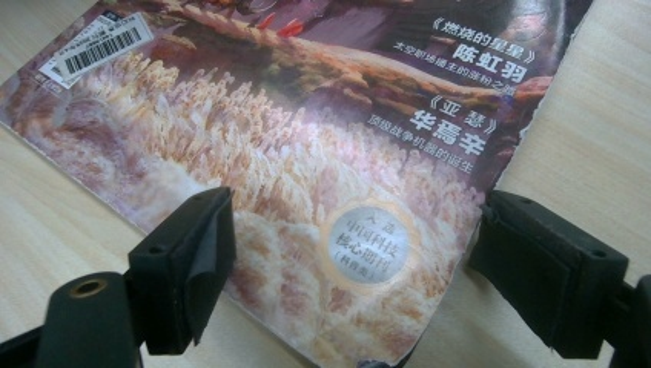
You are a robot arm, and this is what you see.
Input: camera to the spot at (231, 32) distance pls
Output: about 12.9cm
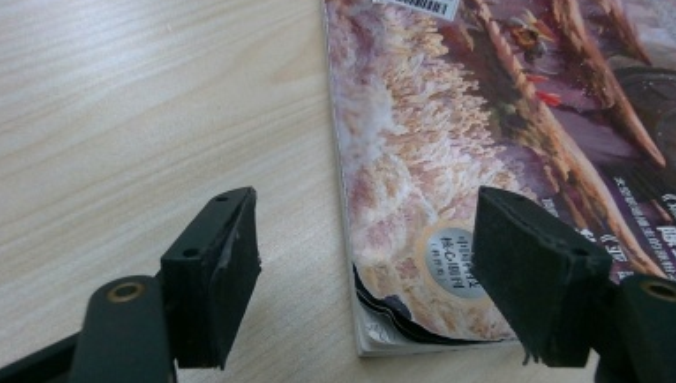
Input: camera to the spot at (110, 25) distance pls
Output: about 17.2cm
